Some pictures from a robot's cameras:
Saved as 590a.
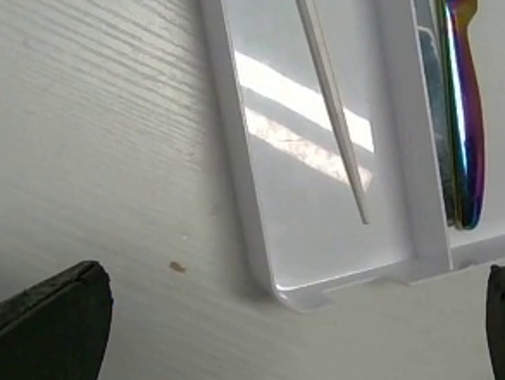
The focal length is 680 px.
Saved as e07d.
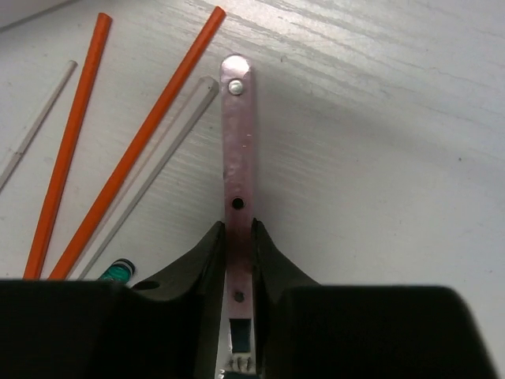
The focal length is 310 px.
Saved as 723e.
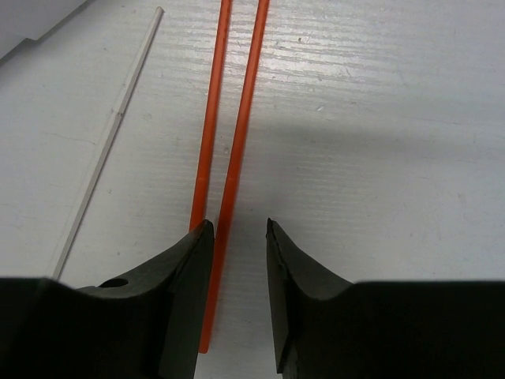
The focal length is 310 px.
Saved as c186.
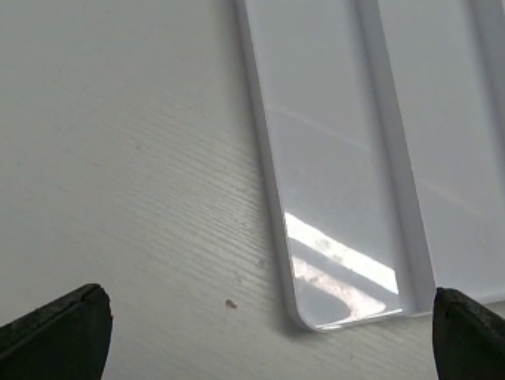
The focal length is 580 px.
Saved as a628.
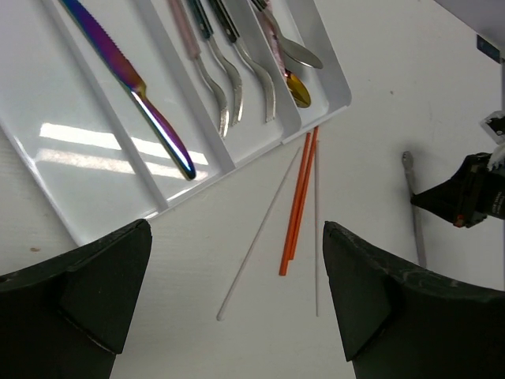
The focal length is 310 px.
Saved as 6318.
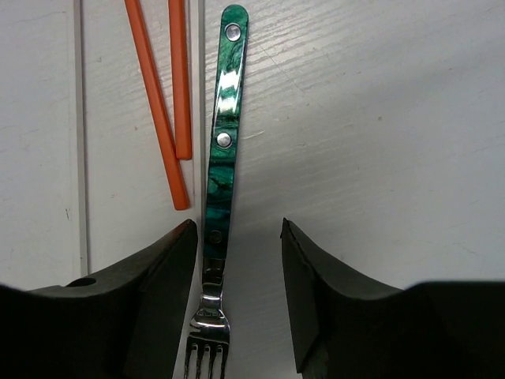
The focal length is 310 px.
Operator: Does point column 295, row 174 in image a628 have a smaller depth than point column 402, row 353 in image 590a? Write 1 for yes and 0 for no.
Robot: 0
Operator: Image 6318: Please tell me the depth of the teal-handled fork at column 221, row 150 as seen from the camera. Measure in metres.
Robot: 0.143
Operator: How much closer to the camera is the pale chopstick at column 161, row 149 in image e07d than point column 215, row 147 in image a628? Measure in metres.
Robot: 0.198
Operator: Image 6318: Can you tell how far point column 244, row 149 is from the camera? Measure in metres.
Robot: 0.150
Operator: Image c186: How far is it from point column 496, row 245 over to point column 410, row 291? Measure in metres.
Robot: 0.064
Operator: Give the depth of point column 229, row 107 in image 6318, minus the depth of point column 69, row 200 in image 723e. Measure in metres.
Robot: -0.022
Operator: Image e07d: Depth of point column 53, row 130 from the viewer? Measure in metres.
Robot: 0.138
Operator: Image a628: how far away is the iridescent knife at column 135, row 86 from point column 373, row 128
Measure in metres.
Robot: 0.354
